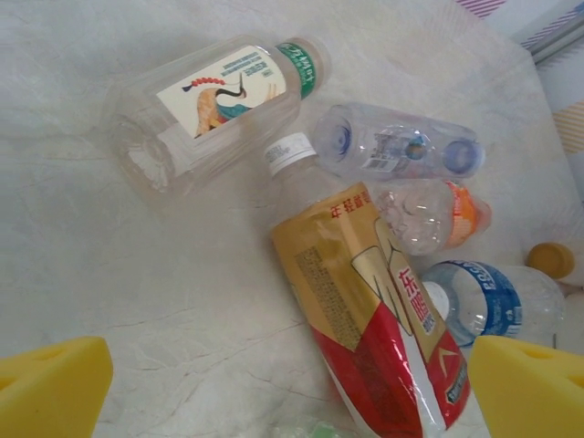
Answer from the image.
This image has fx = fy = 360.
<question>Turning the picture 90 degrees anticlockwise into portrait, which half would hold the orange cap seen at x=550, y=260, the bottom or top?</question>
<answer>top</answer>
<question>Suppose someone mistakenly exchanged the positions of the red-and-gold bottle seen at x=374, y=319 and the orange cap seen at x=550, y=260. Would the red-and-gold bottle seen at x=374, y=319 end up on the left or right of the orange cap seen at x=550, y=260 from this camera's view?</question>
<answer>right</answer>
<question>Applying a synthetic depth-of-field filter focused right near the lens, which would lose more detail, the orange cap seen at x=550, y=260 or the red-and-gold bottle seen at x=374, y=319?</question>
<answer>the orange cap</answer>
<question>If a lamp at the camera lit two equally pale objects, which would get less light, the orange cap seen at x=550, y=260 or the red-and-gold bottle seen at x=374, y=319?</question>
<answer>the orange cap</answer>
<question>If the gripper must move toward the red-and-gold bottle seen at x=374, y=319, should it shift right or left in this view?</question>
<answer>right</answer>
